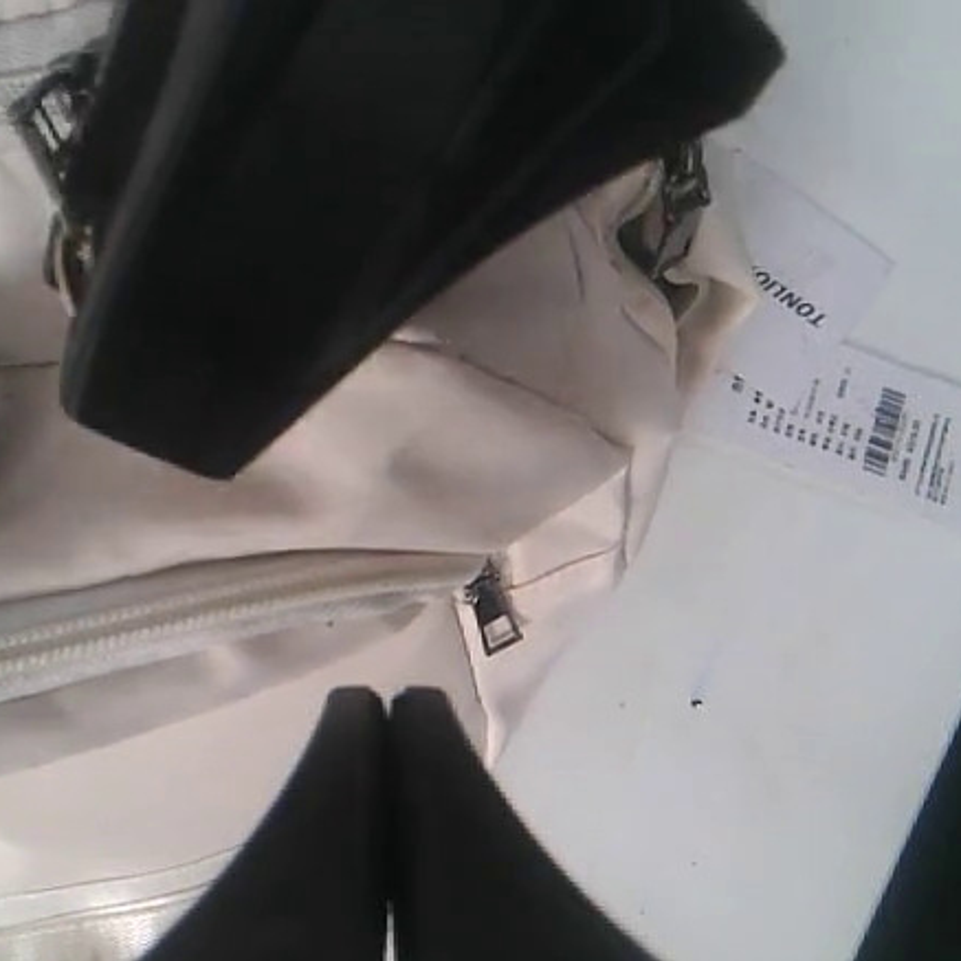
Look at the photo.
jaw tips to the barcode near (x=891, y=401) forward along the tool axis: 25.1 cm
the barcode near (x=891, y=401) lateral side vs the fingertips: right
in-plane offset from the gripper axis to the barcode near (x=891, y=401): right 17.2 cm, down 3.2 cm
